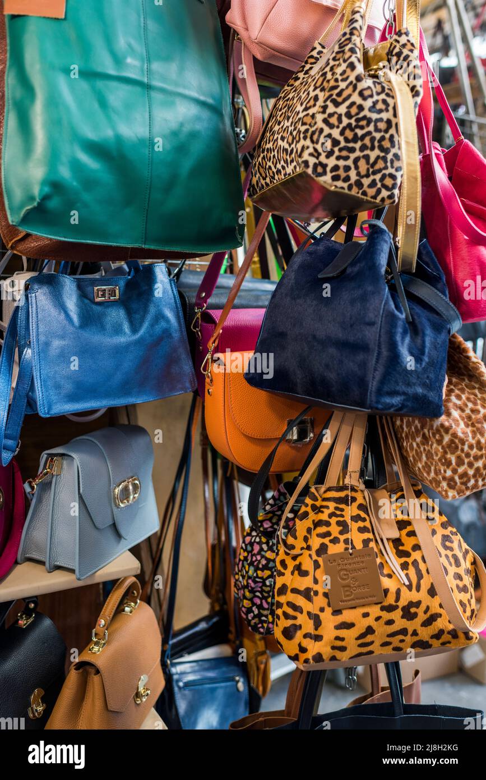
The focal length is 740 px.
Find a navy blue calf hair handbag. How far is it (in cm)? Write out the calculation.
Pixel: (358, 328)
Opposite edges: (262, 327), (458, 328)
Size in the image = sqrt((458 - 262)**2 + (328 - 327)**2) = 196 px
Real size ~ 27.3 cm
Distance from the camera = focal length * real size / size in the image = 740 * 27.3 / 196 = 103.1 cm
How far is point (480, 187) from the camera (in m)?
1.15
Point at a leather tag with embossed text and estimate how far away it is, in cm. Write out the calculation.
Pixel: (353, 579)
Opposite edges: (341, 552), (364, 604)
Size in the image = sqrt((364 - 341)**2 + (604 - 552)**2) = 57 px
Real size ~ 8.4 cm
Distance from the camera = focal length * real size / size in the image = 740 * 8.4 / 57 = 109.1 cm
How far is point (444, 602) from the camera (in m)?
1.09
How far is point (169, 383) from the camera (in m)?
1.28
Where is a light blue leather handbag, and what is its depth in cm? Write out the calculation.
Pixel: (90, 500)
Opposite edges: (44, 561), (145, 430)
Size in the image = sqrt((145 - 44)**2 + (561 - 430)**2) = 165 px
Real size ~ 28.6 cm
Distance from the camera = focal length * real size / size in the image = 740 * 28.6 / 165 = 128.3 cm
